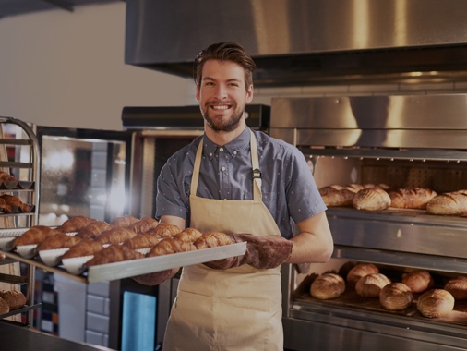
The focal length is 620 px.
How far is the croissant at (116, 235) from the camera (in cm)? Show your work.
Opposite edges: (98, 235), (135, 235)
Real span ≈ 10.1 cm
Apparent span = 135 − 98 = 37 px
Distance from the camera = focal length × real span ÷ apparent span = 620 × 10.1 ÷ 37 = 169.2 cm
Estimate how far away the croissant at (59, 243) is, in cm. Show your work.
Opposite edges: (38, 245), (81, 240)
Real span ≈ 10.8 cm
Apparent span = √((81 − 38)² + (245 − 240)²) = 43 px
Distance from the camera = focal length × real span ÷ apparent span = 620 × 10.8 ÷ 43 = 155.7 cm
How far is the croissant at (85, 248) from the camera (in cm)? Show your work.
Opposite edges: (65, 252), (103, 248)
Real span ≈ 9.3 cm
Apparent span = √((103 − 65)² + (252 − 248)²) = 38 px
Distance from the camera = focal length × real span ÷ apparent span = 620 × 9.3 ÷ 38 = 151.7 cm
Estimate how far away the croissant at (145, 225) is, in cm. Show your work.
Opposite edges: (134, 231), (155, 219)
Real span ≈ 7.6 cm
Apparent span = √((155 − 134)² + (231 − 219)²) = 24 px
Distance from the camera = focal length × real span ÷ apparent span = 620 × 7.6 ÷ 24 = 196.3 cm
